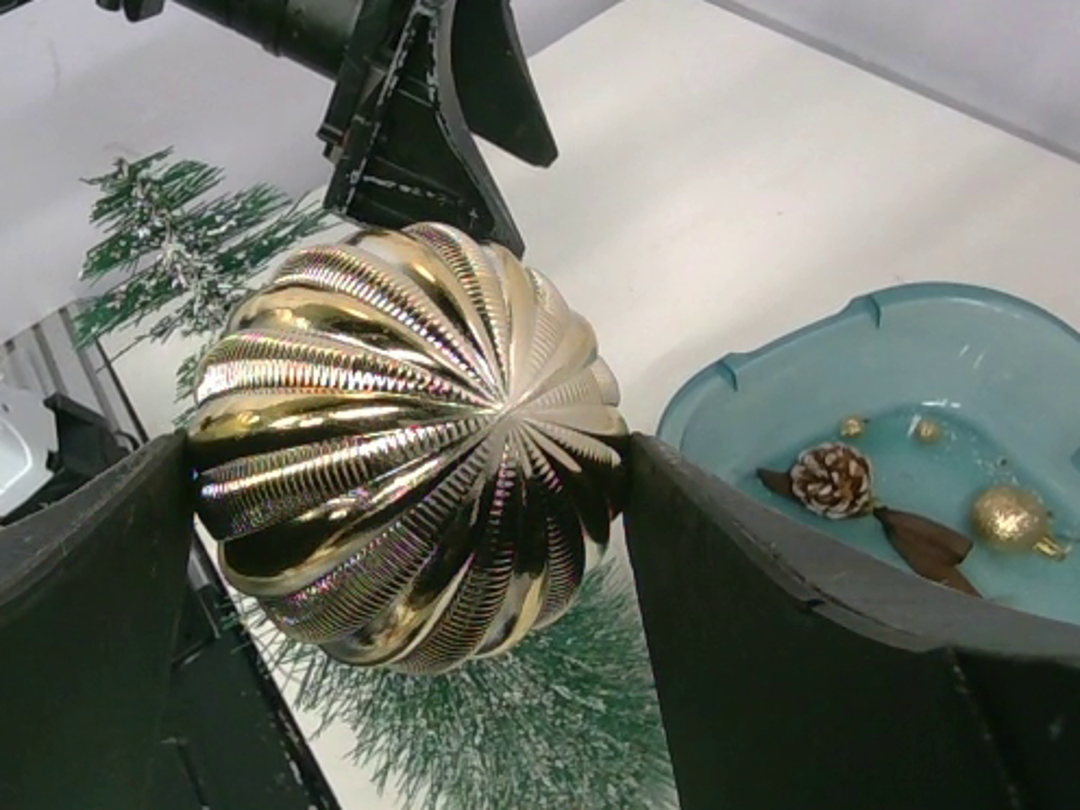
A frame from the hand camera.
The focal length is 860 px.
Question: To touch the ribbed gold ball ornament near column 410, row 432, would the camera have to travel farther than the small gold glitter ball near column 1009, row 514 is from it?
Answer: no

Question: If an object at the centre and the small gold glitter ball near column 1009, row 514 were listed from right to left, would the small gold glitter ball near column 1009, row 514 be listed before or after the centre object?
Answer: before

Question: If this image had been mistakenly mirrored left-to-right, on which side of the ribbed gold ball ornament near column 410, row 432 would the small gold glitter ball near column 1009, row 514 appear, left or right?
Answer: left

